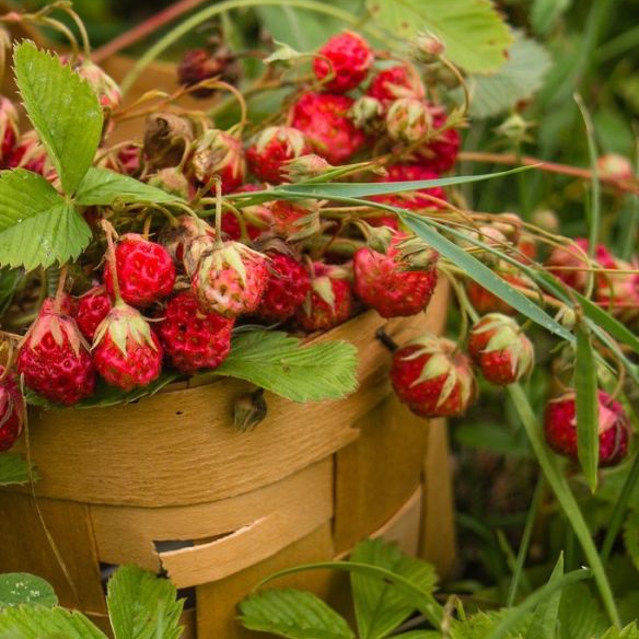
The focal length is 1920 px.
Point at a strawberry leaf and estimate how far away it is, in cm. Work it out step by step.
Location: (59, 112)
Endpoints: (31, 43), (83, 176)
Apparent span = sqrt((83 - 31)^2 + (176 - 43)^2) = 143 px
Actual span ≈ 2.4 cm
Depth = focal length * actual span / apparent span = 1920 * 2.4 / 143 = 32.2 cm
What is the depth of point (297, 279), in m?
0.330
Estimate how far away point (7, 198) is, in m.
0.320
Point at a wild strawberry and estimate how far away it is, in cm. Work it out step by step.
Location: (57, 357)
Endpoints: (42, 302), (71, 403)
Apparent span = sqrt((71 - 42)^2 + (403 - 302)^2) = 105 px
Actual span ≈ 1.7 cm
Depth = focal length * actual span / apparent span = 1920 * 1.7 / 105 = 31.1 cm
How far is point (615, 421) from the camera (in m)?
0.349
